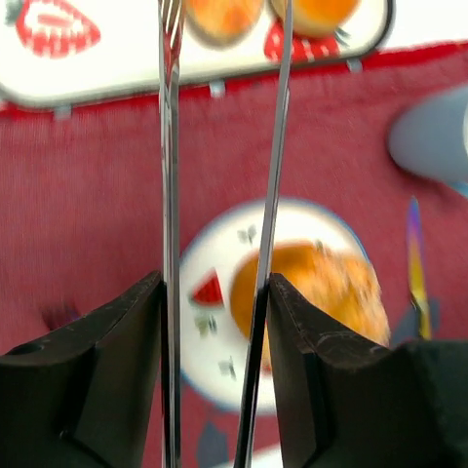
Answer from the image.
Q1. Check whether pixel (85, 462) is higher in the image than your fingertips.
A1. no

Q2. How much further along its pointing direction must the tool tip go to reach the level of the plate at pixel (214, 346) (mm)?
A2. 66

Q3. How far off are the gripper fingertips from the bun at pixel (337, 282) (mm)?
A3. 167

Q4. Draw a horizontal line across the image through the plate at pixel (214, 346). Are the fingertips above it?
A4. yes

